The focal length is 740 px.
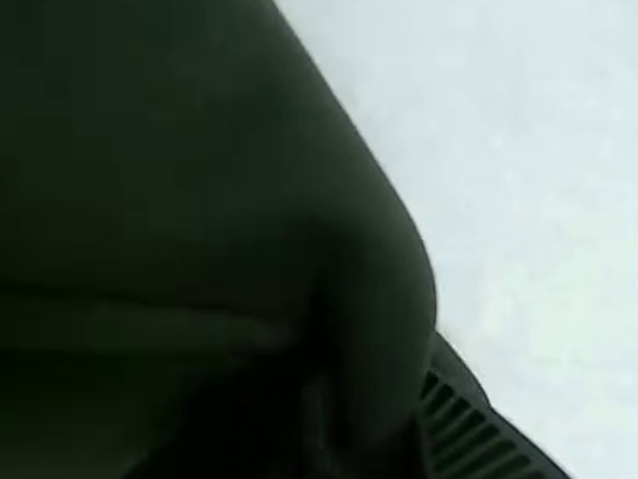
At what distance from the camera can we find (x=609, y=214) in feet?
0.418

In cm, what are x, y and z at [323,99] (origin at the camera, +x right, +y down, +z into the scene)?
(0.1, -2.2, 12.0)

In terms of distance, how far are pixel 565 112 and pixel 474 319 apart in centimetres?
4.0

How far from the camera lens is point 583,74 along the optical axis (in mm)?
121

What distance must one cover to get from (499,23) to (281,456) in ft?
0.248

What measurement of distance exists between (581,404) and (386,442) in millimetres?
42

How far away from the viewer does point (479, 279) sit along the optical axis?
0.130 meters

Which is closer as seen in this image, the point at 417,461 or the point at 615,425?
the point at 417,461

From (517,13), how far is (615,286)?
0.052 m

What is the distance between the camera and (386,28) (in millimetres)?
120

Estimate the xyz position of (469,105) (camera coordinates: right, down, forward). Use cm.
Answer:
(2.5, -2.2, 12.3)

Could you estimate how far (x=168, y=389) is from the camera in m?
0.130

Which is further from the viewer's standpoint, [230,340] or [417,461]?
[230,340]

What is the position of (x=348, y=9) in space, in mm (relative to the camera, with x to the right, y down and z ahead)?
(5, -36, 119)

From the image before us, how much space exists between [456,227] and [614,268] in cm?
3.0

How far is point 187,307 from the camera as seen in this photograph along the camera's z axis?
0.427 feet

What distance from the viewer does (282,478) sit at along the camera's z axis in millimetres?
101

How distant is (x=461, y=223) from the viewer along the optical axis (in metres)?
0.128

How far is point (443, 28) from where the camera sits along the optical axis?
120 millimetres

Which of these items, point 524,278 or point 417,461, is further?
point 524,278
